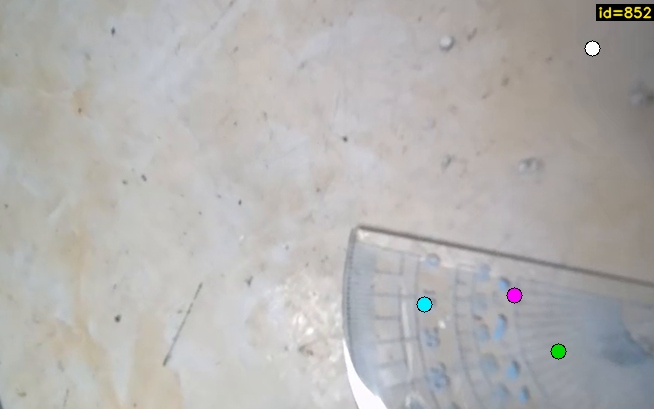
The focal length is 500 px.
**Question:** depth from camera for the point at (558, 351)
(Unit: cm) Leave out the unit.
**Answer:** 8

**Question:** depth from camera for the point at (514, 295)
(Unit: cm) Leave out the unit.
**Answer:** 9

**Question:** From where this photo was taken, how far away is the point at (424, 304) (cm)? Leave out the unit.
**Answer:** 9

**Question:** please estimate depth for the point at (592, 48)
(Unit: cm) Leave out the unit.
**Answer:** 9

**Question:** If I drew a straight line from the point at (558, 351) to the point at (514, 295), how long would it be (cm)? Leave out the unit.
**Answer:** 1

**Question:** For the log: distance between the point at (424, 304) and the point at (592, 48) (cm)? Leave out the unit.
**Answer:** 5

